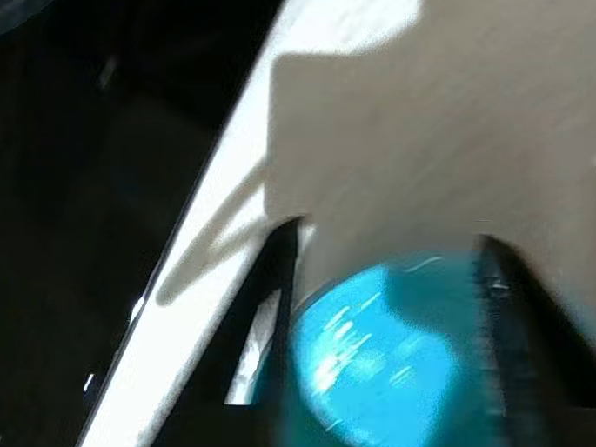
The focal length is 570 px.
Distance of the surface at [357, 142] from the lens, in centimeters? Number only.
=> 20.0
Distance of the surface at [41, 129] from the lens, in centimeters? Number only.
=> 20.0
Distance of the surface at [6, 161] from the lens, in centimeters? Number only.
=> 20.1
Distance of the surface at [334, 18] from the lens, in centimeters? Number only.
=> 19.4
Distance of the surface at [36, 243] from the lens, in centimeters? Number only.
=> 20.4
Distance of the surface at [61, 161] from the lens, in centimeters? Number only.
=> 20.1
